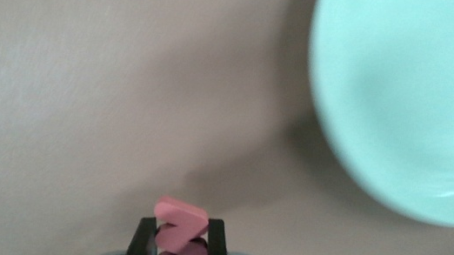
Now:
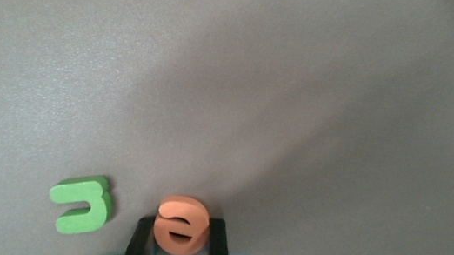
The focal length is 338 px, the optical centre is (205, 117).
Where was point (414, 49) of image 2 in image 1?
[268, 206]
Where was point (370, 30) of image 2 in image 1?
[238, 192]
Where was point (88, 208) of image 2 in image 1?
out of view
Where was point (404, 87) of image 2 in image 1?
[260, 231]
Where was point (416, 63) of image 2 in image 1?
[269, 216]
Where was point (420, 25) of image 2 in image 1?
[273, 191]
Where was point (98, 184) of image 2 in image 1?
out of view
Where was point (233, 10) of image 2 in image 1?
[138, 174]
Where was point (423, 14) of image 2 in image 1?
[276, 184]
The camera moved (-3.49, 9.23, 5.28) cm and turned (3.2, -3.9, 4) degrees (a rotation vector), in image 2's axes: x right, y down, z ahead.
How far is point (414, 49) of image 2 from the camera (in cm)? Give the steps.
Same point in image 1: (268, 206)
Lens distortion: small
With the camera's turn undone = (268, 206) rotated by (-3.2, 3.9, -4) degrees = (300, 222)
Shift in y = 222 - 49 = 173 px
Pixels from centre = 222 - 117 = 105 px
Depth = (focal length × move down - pixels from centre × move ahead) / shift = (338 × 9.23 - 105 × 5.28) / 173 = (3119.74 - 554.4) / 173 = 2565.34 / 173 = 14.8 cm
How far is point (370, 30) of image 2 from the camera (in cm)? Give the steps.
Same point in image 1: (238, 192)
Lens distortion: small
With the camera's turn undone = (238, 192) rotated by (-3.2, 3.9, -4) degrees = (268, 210)
Shift in y = 210 - 30 = 180 px
Pixels from centre = 210 - 117 = 93 px
Depth = (focal length × move down - pixels from centre × move ahead) / shift = (338 × 9.23 - 93 × 5.28) / 180 = (3119.74 - 491.04) / 180 = 2628.7 / 180 = 14.6 cm
